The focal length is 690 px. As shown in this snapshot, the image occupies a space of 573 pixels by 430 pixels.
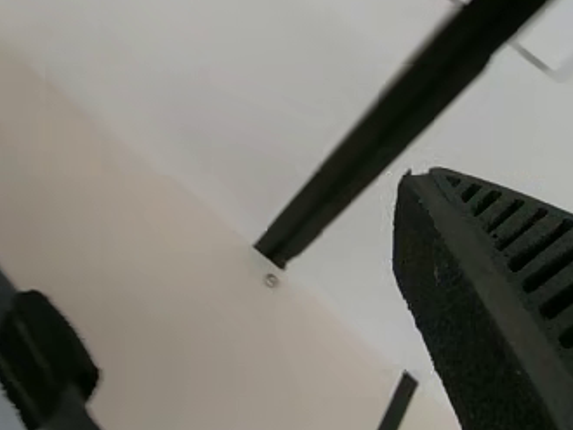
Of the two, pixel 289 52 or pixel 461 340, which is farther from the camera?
pixel 289 52

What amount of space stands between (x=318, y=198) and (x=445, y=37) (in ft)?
0.673

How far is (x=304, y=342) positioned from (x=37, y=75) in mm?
391

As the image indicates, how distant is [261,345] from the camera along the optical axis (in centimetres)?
65.9

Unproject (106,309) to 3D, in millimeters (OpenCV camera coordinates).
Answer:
(-161, 84, 608)

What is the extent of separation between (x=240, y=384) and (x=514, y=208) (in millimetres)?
554

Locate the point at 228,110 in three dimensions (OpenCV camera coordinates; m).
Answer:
(-0.052, -0.094, 0.604)

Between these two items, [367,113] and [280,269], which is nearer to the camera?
[367,113]

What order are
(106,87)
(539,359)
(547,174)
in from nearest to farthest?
(539,359), (547,174), (106,87)

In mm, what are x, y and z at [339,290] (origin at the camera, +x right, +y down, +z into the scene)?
(50, 72, 689)

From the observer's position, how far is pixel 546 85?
457 mm

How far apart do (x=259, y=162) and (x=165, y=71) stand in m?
0.119

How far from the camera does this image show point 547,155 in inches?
19.28

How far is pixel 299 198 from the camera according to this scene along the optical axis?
633mm

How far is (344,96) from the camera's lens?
0.536 m

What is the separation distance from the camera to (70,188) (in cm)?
65.0

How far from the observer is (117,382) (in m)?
0.581

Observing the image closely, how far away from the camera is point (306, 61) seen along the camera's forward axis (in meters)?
0.530

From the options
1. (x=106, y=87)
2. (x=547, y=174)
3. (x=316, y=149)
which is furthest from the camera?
(x=106, y=87)

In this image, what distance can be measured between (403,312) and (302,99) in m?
0.235

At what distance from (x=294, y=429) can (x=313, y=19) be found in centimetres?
36.0

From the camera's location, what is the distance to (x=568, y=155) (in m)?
0.483
